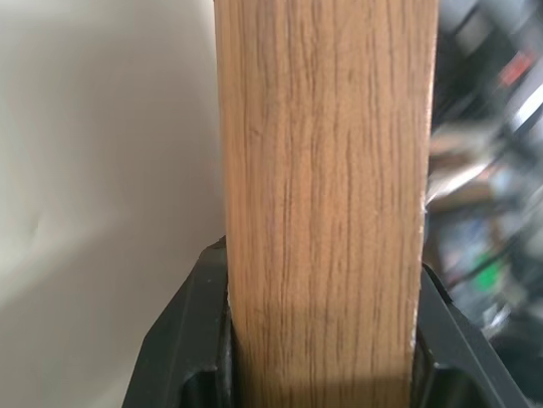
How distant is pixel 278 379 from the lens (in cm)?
5.8

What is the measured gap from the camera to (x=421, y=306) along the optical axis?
0.066 metres

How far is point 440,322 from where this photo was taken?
63 millimetres

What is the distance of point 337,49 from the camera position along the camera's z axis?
5.2 centimetres

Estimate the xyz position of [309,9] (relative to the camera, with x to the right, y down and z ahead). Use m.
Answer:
(0.005, -0.025, 0.052)

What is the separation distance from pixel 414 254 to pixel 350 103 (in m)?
0.023

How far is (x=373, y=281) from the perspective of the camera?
2.19 inches

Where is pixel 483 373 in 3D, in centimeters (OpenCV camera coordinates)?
(3.0, 2.4, 5.6)

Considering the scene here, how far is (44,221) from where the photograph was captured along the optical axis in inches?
3.45

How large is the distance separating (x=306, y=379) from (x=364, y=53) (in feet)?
0.151

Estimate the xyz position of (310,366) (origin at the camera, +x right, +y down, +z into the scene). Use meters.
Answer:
(0.006, 0.024, 0.057)

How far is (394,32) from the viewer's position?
0.170 feet

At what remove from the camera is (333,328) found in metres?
0.056

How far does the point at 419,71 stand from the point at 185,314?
1.97 inches

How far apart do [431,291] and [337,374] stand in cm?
2.5

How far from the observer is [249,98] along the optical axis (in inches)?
2.09

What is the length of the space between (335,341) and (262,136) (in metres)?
0.031

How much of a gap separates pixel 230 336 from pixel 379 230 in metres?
0.028
